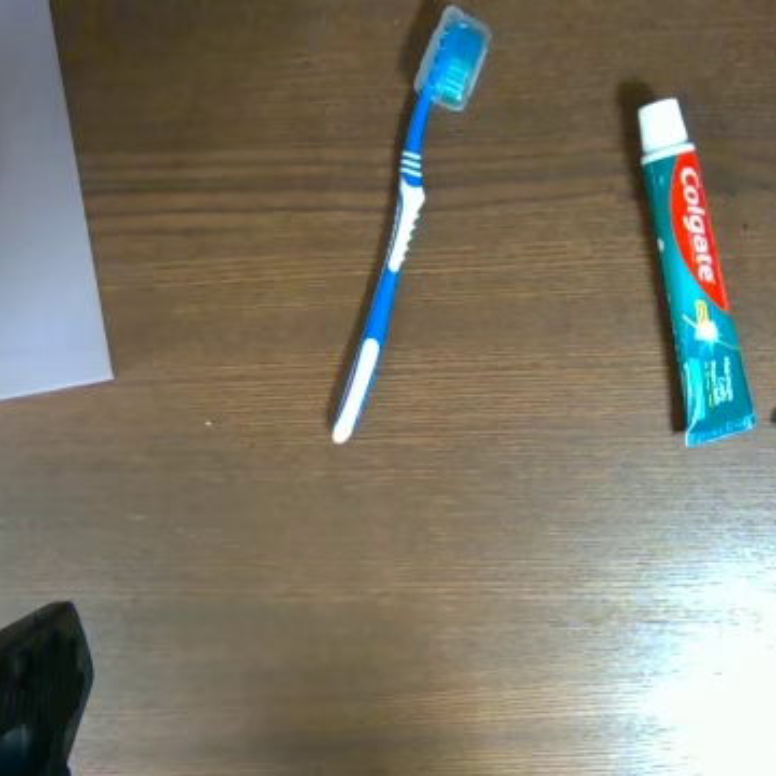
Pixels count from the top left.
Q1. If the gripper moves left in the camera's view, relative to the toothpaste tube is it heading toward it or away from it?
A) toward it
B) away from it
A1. B) away from it

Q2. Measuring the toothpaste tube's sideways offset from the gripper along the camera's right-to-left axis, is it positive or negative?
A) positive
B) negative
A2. B) negative

